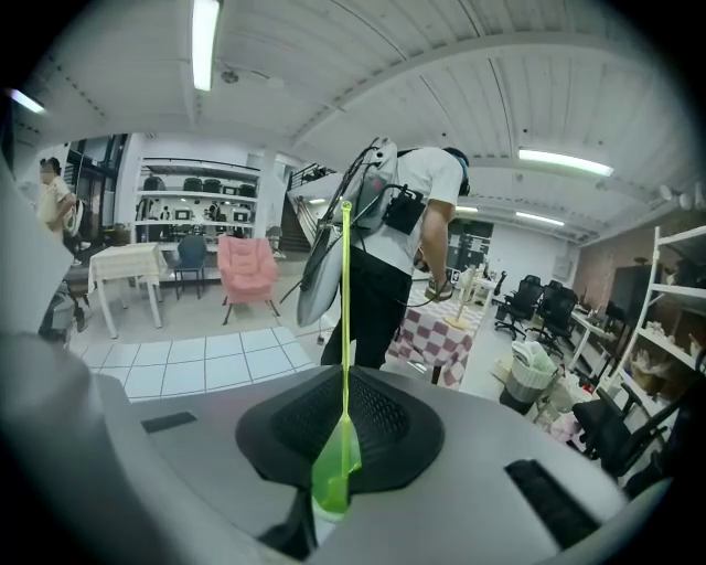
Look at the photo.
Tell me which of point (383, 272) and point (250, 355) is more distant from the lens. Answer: Point (383, 272).
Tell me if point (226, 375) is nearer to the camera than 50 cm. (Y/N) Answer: Y.
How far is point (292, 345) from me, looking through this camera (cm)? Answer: About 31.0 cm.
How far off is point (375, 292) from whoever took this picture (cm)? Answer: About 62.1 cm.
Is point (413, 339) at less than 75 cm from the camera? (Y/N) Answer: N.
